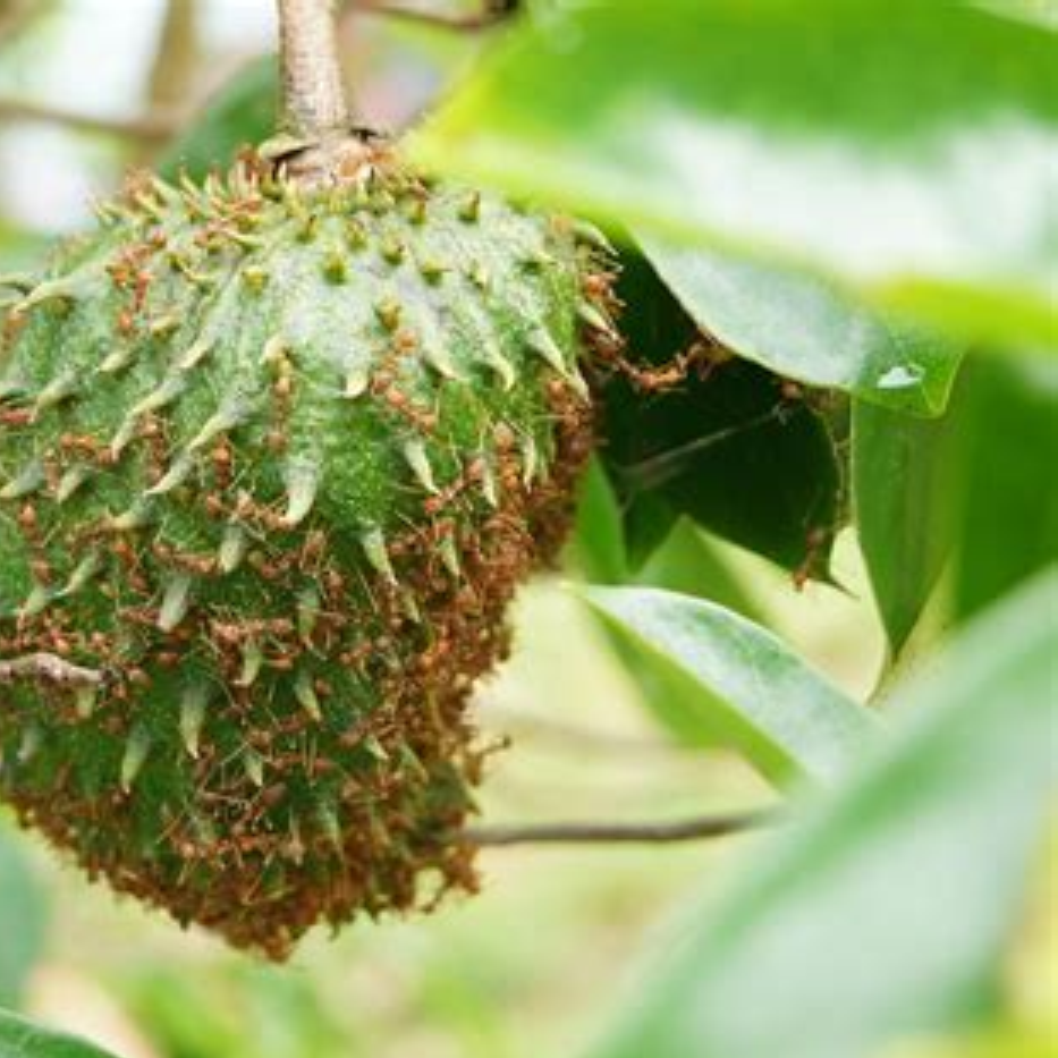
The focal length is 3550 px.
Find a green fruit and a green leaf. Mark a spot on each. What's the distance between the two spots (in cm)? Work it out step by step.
Green fruit: pixel (263, 532), depth ~ 65.7 cm
Green leaf: pixel (807, 328), depth ~ 62.9 cm
Difference in the image plane ~ 10.3 cm
Depth difference = 65.7 - 62.9 = 2.8 cm
Total distance = sqrt(difference in the image plane**2 + depth difference**2) = sqrt(10.3**2 + 2.8**2) = 10.7 cm
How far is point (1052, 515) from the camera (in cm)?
50.9
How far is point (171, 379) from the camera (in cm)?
66.6
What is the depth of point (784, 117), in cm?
47.1
